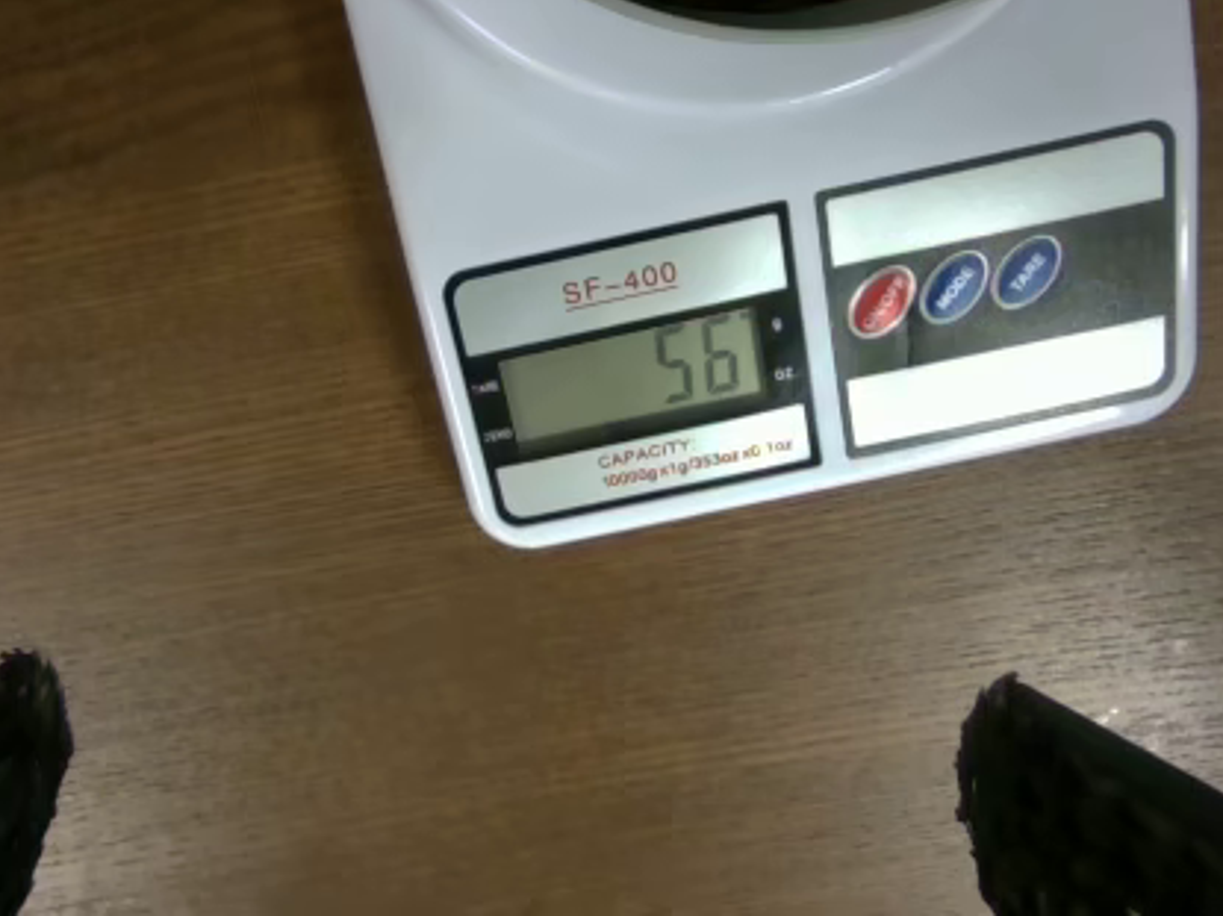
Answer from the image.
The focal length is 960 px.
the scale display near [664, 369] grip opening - 1.8 cm
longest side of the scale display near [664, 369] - 5.2 cm
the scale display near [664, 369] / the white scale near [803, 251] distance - 3.5 cm
